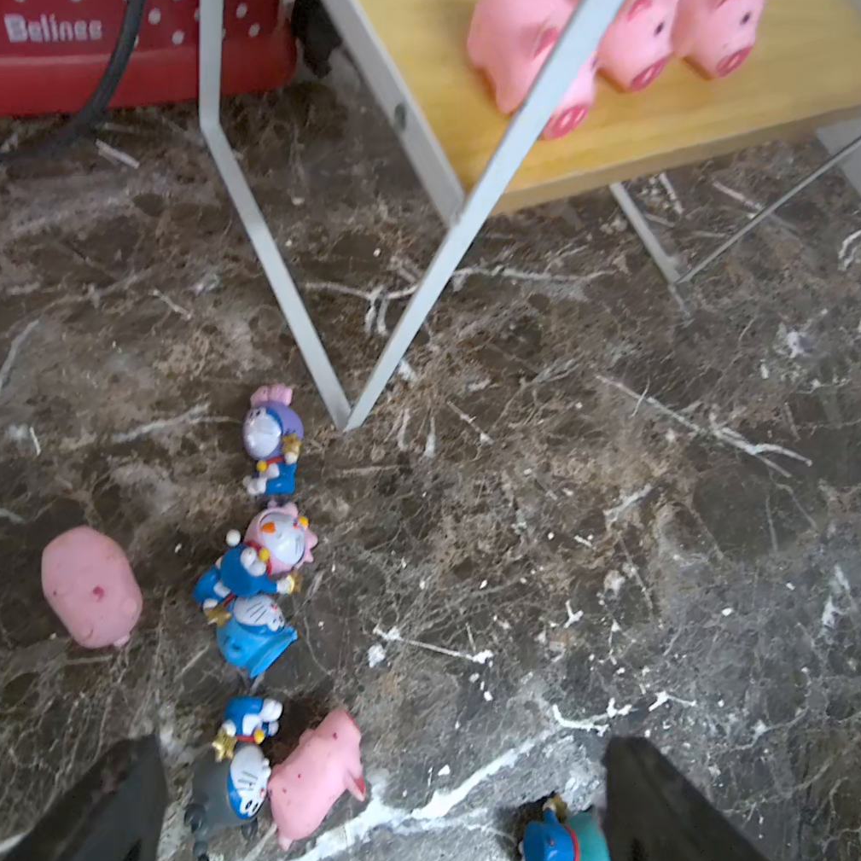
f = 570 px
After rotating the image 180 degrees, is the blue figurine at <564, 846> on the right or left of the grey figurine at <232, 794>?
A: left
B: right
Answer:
A
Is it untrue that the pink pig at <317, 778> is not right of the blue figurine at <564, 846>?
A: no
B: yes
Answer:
A
